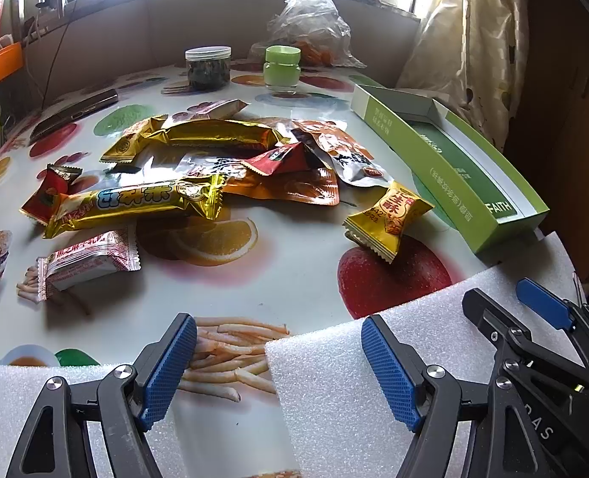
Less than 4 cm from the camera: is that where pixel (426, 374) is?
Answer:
no
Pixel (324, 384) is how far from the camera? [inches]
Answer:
4.0 in
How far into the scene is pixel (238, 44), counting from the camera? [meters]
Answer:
0.490 m
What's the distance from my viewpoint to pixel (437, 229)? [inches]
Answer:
7.2 in
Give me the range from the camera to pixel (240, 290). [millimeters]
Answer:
132 mm
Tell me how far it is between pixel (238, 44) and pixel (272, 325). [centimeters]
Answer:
63.8 cm
